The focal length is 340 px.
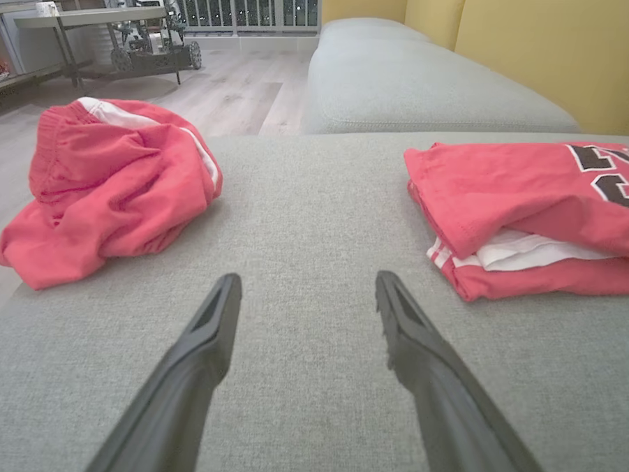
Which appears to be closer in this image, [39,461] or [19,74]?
[39,461]

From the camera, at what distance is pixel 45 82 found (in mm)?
2483

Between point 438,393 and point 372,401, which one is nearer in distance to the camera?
point 438,393

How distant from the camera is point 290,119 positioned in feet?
5.805

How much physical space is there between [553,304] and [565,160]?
0.449ft

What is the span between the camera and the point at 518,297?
23.3cm

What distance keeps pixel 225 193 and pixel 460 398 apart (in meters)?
0.318

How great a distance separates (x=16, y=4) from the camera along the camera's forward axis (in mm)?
1808

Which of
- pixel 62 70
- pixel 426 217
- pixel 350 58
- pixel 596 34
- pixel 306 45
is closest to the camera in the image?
pixel 426 217

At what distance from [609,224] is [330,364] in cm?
21.1

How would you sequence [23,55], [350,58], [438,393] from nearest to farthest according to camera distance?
[438,393] → [350,58] → [23,55]

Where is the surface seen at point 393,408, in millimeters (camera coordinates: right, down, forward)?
(44, 96, 184)

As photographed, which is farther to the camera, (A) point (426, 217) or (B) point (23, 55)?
(B) point (23, 55)

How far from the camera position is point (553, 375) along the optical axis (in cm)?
19.5

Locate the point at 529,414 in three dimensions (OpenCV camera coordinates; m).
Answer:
(0.119, 0.099, 0.182)

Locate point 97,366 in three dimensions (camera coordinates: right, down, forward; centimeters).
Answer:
(-13.2, 8.0, 19.8)

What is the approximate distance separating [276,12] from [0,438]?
4.243 metres

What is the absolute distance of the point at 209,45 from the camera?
3.668 m

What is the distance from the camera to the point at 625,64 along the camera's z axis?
2.109 feet

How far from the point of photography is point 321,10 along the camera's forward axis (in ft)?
8.710

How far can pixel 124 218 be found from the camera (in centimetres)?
24.6

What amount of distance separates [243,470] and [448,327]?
145 millimetres

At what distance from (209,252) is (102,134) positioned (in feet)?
0.405
